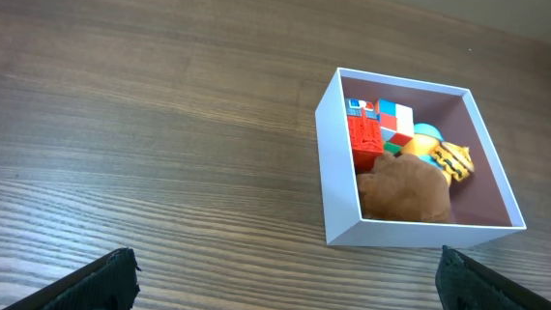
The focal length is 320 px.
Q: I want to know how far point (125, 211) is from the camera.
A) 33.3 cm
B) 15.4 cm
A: A
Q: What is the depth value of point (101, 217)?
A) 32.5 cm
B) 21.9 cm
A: A
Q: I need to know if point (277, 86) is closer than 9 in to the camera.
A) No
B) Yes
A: A
